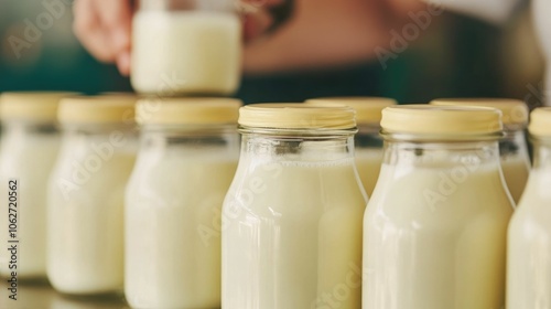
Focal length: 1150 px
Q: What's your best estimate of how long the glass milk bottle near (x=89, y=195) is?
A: Around 120 mm.
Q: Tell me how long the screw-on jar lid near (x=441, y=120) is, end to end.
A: Around 56 mm.
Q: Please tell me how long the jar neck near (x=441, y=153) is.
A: Around 54 mm.
